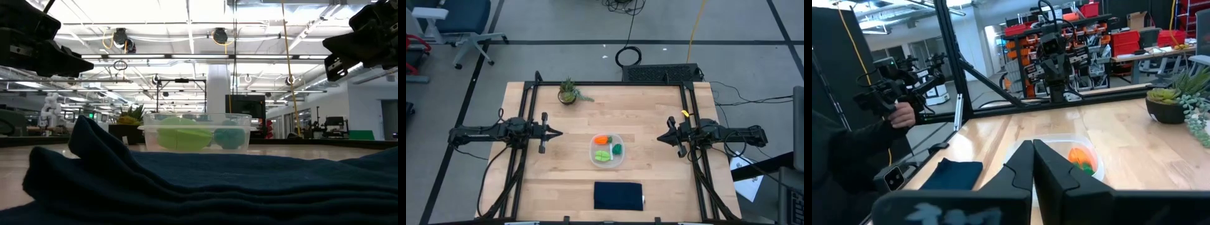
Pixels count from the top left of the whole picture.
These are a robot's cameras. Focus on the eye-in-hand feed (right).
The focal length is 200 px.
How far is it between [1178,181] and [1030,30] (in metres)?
2.285

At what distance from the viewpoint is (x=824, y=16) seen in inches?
75.98

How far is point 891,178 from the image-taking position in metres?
0.409

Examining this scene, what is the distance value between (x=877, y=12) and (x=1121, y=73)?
5.212 meters

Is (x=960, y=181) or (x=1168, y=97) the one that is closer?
(x=960, y=181)

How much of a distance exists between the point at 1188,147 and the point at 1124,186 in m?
0.181

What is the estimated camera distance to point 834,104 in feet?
6.261

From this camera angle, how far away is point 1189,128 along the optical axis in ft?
1.426

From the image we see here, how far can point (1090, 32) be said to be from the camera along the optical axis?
2.003m

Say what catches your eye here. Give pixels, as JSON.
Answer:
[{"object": "person", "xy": [849, 156]}]

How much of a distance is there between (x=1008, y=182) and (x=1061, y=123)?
57.0 cm

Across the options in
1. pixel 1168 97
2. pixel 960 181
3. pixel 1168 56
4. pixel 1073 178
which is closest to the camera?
pixel 1073 178

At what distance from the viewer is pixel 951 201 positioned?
3.4 cm

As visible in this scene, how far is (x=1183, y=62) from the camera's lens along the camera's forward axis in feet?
8.621

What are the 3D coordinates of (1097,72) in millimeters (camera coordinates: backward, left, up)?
(-2166, -923, 437)

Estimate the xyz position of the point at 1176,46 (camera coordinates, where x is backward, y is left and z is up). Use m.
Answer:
(-2.003, -1.656, 0.677)

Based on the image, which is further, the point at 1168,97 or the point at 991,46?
the point at 991,46

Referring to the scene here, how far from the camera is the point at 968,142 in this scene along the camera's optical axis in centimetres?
60.2
